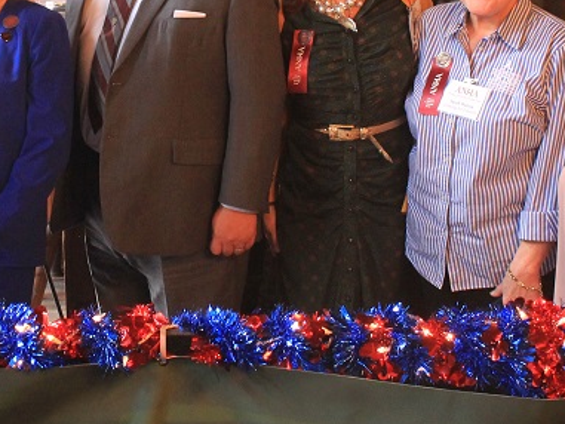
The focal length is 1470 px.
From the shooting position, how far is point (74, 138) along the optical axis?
3.44m

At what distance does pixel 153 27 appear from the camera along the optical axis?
3.28 meters

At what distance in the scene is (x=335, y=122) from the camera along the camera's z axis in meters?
3.25

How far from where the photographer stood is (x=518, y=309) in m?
1.73

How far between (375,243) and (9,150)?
2.73ft

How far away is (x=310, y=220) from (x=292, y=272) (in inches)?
5.1

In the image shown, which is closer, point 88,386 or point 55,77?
point 88,386

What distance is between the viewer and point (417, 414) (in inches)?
64.0

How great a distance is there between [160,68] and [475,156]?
2.34 feet

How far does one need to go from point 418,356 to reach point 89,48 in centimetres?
192

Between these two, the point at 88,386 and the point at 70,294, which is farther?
the point at 70,294

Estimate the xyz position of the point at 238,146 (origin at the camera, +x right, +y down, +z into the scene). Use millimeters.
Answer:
(-98, -144, 3234)

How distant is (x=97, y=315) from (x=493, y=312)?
0.46m

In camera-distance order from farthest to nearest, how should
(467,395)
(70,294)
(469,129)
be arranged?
(70,294), (469,129), (467,395)

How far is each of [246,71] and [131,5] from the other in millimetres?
337

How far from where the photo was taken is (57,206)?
3.54 metres

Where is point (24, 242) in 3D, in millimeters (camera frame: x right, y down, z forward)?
(-574, 67, 3241)

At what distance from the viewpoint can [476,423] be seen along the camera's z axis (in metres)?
1.62

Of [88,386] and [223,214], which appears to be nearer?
[88,386]

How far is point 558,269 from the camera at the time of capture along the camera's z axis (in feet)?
9.80

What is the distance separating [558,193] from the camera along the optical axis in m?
3.02

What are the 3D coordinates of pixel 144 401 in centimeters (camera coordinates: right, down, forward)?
(-15, 21, 162)

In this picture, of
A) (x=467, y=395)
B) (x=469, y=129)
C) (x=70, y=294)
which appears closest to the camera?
(x=467, y=395)
